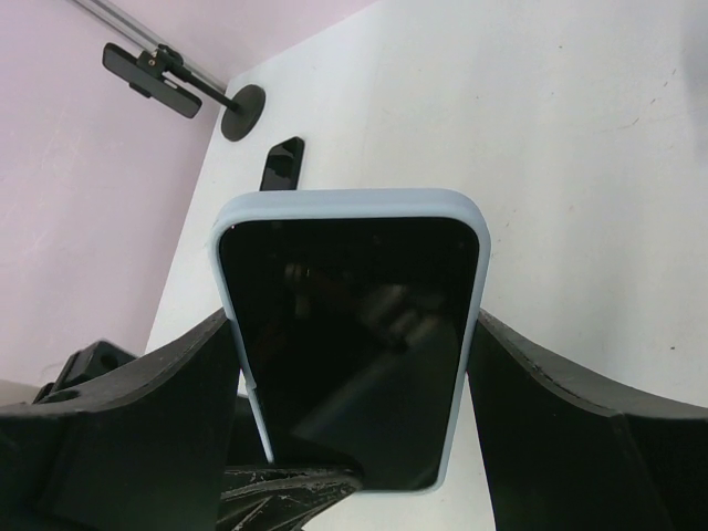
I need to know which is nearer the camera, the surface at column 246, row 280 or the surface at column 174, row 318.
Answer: surface at column 246, row 280
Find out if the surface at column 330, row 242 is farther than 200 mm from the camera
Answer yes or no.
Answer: No.
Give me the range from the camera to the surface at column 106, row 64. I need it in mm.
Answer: 648
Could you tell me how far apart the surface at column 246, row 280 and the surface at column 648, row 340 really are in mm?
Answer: 295
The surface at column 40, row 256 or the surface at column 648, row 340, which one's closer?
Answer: surface at column 648, row 340
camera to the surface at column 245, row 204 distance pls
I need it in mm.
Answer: 109
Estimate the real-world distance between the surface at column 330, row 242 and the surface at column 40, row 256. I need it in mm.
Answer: 758
